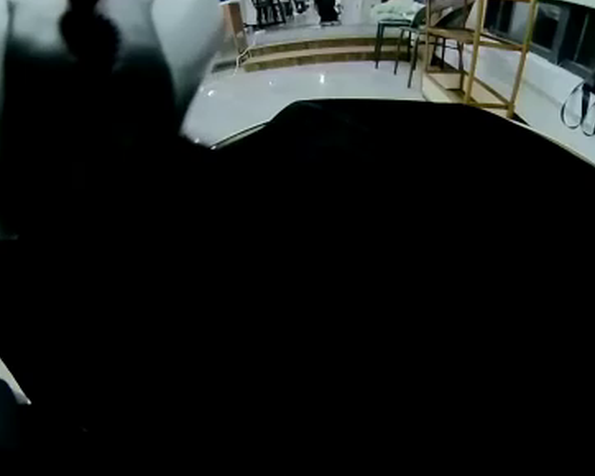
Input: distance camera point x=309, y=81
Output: 187 centimeters
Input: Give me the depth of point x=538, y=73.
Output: 70 centimeters
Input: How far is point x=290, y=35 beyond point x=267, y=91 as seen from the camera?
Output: 65 centimeters
